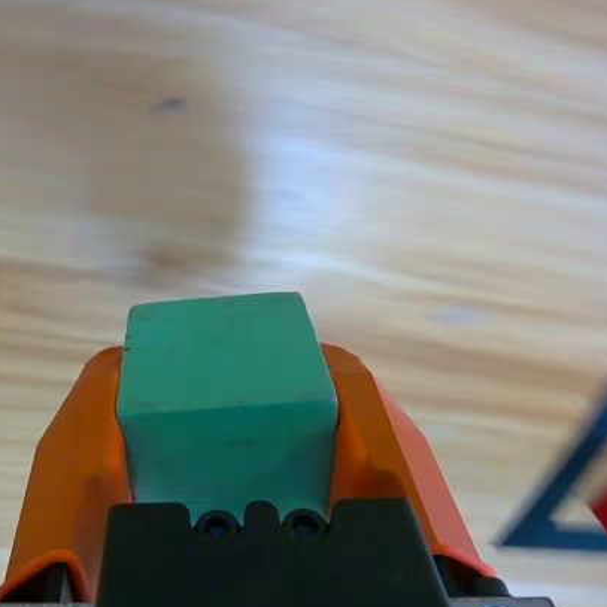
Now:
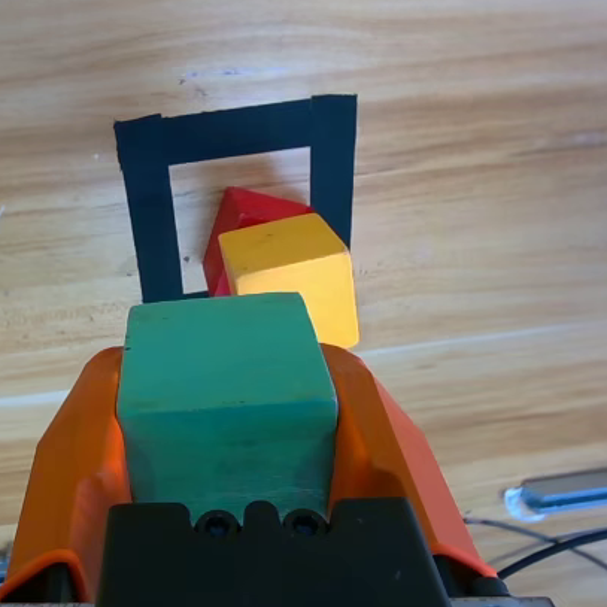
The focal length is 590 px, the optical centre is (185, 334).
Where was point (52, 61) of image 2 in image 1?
out of view
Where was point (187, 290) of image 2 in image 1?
[555, 520]
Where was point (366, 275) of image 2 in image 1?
out of view
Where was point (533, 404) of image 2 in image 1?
out of view
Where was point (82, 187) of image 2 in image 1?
[543, 420]
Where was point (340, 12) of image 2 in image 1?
out of view
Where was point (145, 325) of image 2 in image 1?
moved
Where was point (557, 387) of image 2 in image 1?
out of view
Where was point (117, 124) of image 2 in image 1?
out of view
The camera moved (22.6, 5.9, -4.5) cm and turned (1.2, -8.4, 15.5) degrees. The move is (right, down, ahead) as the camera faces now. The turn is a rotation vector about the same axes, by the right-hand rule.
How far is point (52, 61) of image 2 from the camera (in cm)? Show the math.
In image 1: out of view, so can't triangulate
Depth by eye ~ 23.0 cm
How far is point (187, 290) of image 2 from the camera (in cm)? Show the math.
In image 1: (555, 520)
Lens distortion: too large to triangulate
Depth by eye ~ 28.5 cm
